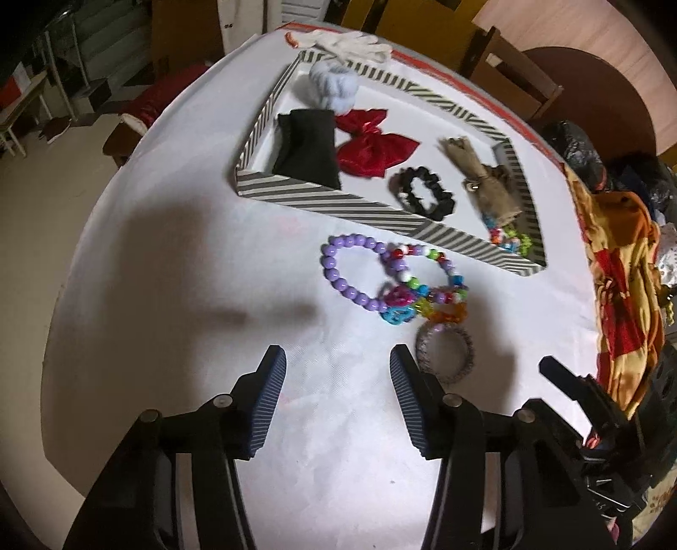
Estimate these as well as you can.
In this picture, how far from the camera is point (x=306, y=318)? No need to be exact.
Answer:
around 18 cm
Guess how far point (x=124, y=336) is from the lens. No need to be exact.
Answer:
around 14 cm
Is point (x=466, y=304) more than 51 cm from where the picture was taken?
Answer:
no
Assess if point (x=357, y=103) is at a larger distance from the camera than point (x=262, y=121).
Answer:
yes
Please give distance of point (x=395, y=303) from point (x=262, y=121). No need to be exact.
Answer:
around 18 cm
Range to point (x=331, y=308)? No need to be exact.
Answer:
around 19 cm
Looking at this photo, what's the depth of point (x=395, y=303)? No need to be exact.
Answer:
around 19 cm
